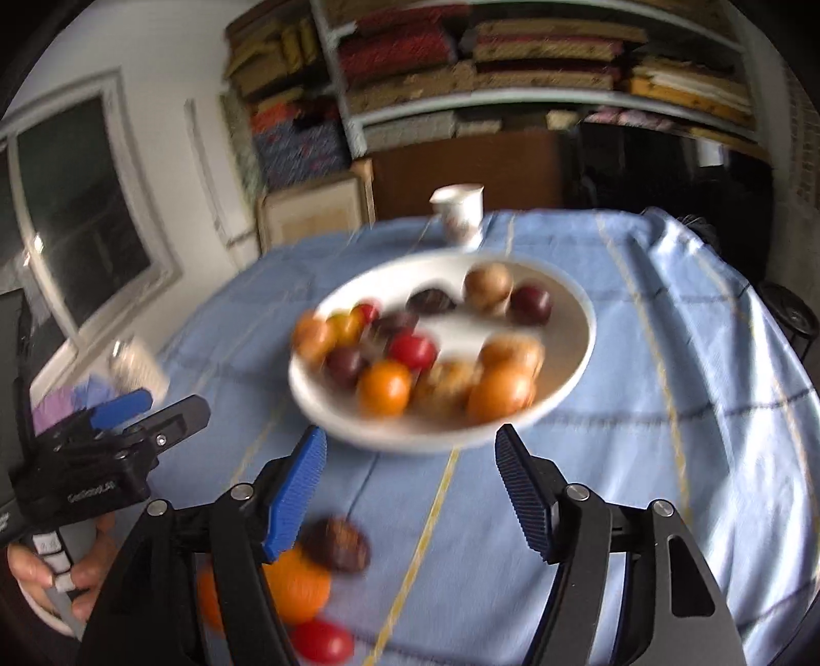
1. Could you figure out which of the white oval dish at pixel (568,336) and the dark brown fruit at pixel (334,542) is farther away?
the white oval dish
2. open gripper how much for the red fruit at pixel (414,350)?
3.2 cm
